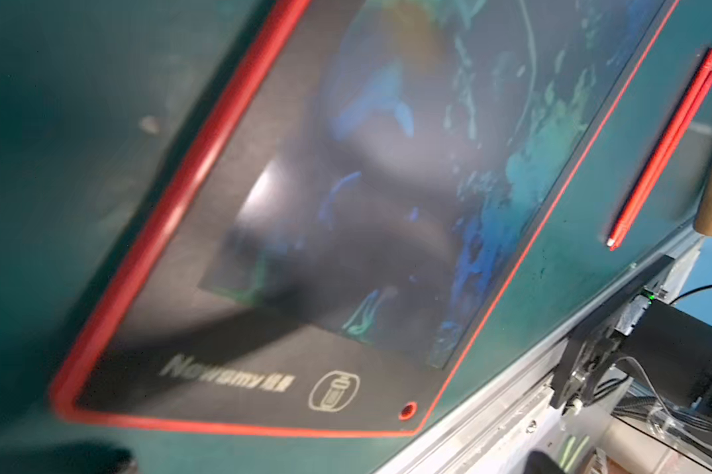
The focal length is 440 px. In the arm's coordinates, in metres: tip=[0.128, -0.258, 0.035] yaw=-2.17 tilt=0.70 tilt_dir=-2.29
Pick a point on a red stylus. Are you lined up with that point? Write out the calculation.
Red stylus: at (704, 77)
Spot straight below the gripper: (275, 387)
Error right in the picture ≈ 0.277 m
Error up in the picture ≈ 0.022 m
Picture right, in the arm's axes = (cos(yaw), sin(yaw)) = (cos(-2.17), sin(-2.17)) = (-0.564, -0.826)
Picture up, in the arm's axes = (-sin(yaw), cos(yaw)) = (0.826, -0.564)
Move = error right × picture right + error up × picture up = 0.277 × (-0.564, -0.826) + 0.022 × (0.826, -0.564) = (-0.138, -0.241) m
New position = tip + move = (0.128, -0.258) + (-0.138, -0.241) = (-0.010, -0.499) m
Distance to move = √((-0.138)² + (-0.241)²) = 0.278 m
Lined up (within 0.02 m)? 0.278 ≥ 0.02, so no
